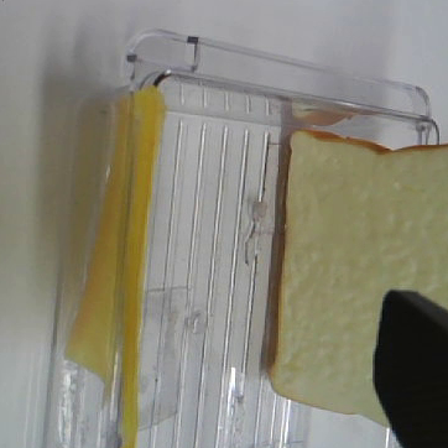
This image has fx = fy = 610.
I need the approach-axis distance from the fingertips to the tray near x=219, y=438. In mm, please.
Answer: Approx. 94 millimeters.
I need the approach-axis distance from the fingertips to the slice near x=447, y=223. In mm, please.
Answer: Approx. 84 millimeters.
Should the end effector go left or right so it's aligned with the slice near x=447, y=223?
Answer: Right.
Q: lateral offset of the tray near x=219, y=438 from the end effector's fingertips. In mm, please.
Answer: 29 millimeters right.
